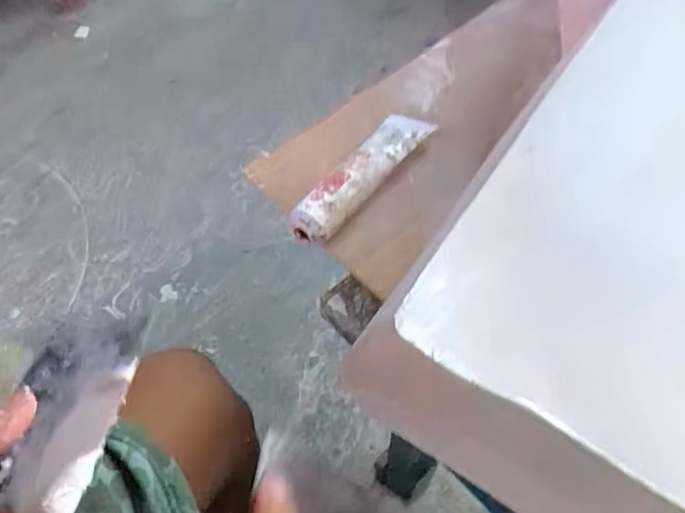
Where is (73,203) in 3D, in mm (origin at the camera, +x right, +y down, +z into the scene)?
(-698, -137, 1469)

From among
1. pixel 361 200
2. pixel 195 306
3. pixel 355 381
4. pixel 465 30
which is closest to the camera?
pixel 355 381

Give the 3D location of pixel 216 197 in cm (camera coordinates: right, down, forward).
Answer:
(-30.6, -14.4, 137.9)

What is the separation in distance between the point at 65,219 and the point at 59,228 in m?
0.029

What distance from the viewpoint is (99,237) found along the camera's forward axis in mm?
1415

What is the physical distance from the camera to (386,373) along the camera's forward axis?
30.3 centimetres

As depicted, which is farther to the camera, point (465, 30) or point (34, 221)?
point (34, 221)

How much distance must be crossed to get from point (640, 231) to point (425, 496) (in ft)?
2.840

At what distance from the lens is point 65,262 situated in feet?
4.593

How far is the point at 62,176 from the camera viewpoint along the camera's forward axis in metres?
1.515

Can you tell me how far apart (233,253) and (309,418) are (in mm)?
419

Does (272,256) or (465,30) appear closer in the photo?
(465,30)

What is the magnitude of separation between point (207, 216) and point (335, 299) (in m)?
0.979

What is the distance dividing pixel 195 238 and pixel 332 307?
0.984 meters

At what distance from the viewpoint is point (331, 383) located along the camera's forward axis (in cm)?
118.5

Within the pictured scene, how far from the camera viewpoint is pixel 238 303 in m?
1.284

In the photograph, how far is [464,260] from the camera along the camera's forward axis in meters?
0.270

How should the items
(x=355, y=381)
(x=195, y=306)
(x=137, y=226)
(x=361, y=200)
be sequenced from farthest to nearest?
(x=137, y=226)
(x=195, y=306)
(x=361, y=200)
(x=355, y=381)

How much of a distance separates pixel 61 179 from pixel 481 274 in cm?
150.3

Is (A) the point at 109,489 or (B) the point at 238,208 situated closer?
(A) the point at 109,489

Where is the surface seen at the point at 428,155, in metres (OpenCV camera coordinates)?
(0.076, -0.090, 0.504)

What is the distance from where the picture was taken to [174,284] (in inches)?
51.41

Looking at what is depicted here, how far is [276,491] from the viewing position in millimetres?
261
